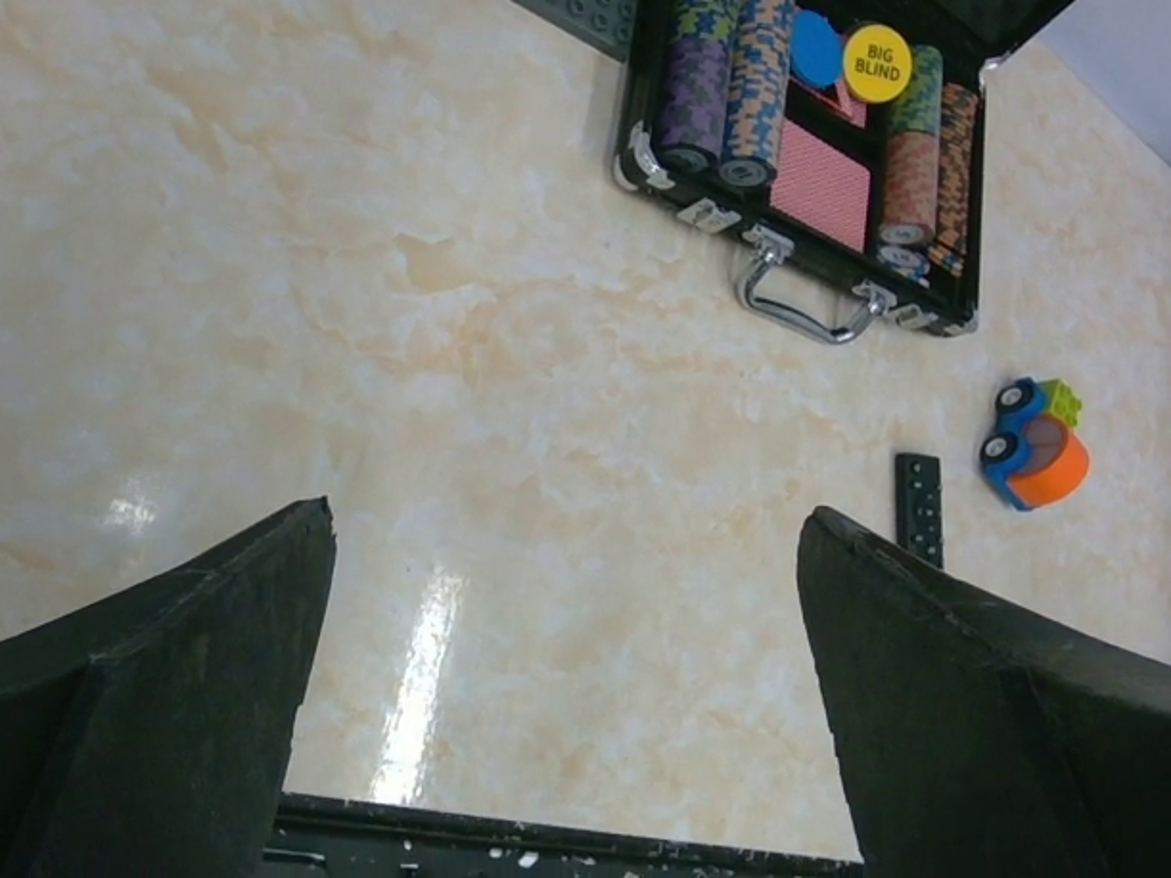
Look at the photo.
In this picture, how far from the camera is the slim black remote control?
22.0 inches

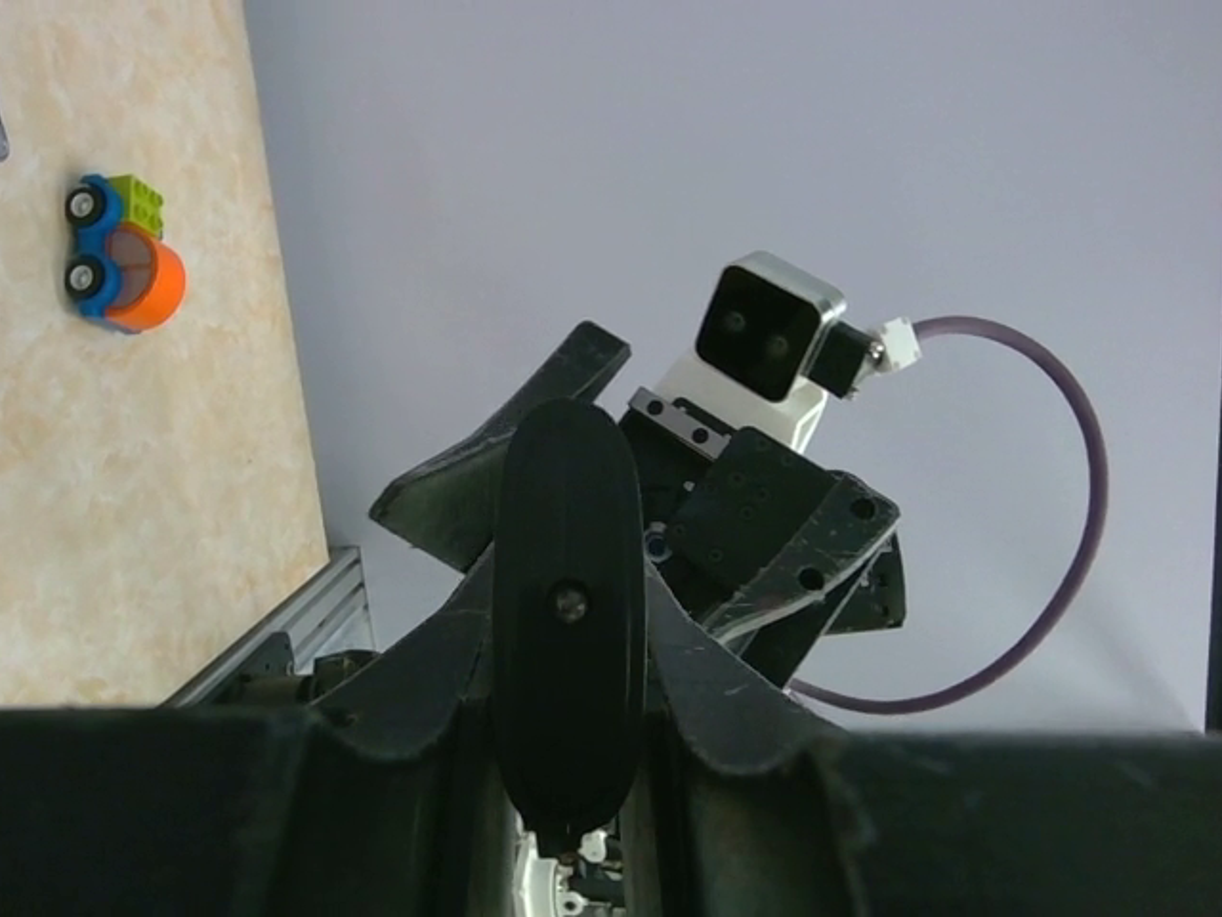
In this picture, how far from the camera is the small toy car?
20.7 inches

